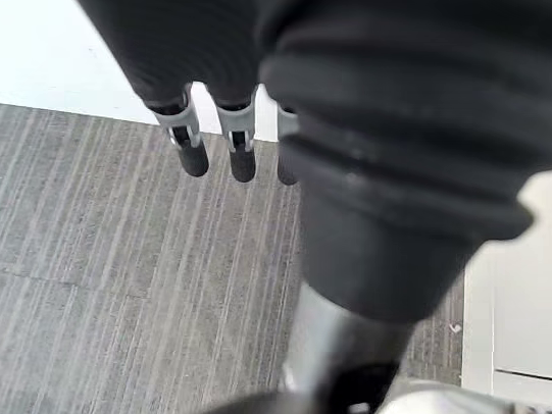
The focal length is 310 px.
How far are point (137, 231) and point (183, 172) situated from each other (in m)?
0.170

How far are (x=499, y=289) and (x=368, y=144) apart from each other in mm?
598

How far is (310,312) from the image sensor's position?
3.26 inches

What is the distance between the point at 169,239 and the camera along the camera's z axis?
0.706 metres

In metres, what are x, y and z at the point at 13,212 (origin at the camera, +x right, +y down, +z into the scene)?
(-0.604, 0.012, 0.738)

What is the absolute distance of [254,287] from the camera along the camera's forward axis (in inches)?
26.33

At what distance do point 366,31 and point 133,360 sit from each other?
2.439ft

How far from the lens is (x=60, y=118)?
801mm

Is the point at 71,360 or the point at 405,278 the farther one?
the point at 71,360

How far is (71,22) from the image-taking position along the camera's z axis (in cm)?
53.3

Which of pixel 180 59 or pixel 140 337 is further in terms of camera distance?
pixel 140 337

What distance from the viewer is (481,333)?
544mm

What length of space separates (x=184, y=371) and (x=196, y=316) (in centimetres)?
10.7

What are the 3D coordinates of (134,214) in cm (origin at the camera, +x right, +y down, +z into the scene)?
(-32.4, 1.5, 72.5)

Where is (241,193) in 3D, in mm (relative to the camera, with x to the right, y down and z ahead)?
(-79, -36, 729)

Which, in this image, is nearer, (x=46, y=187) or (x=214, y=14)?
(x=214, y=14)

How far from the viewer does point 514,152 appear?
59mm

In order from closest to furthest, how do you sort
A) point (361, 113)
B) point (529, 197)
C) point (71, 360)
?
1. point (361, 113)
2. point (529, 197)
3. point (71, 360)

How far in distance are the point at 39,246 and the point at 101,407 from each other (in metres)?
0.371

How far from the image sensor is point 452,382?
1.921ft

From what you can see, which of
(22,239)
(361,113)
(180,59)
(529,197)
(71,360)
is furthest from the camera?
(22,239)

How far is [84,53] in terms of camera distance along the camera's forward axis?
604mm

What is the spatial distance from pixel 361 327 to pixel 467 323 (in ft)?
2.162
